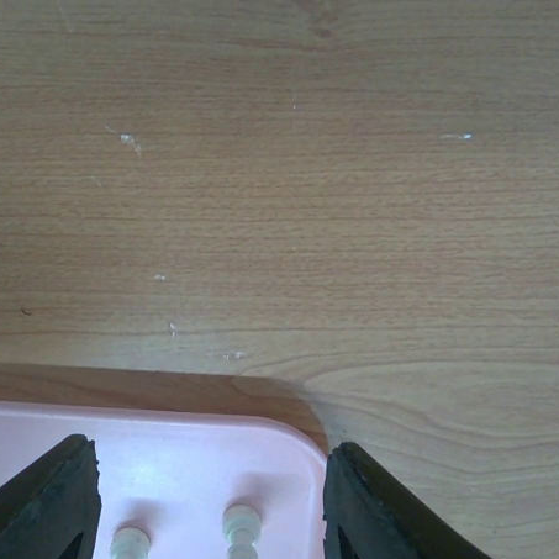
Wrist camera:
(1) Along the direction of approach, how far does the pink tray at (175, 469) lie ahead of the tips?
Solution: around 68 mm
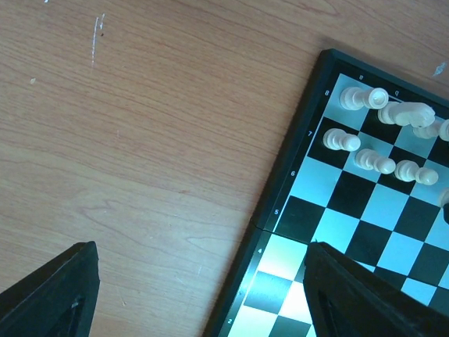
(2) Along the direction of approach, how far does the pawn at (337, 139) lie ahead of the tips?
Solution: around 123 mm
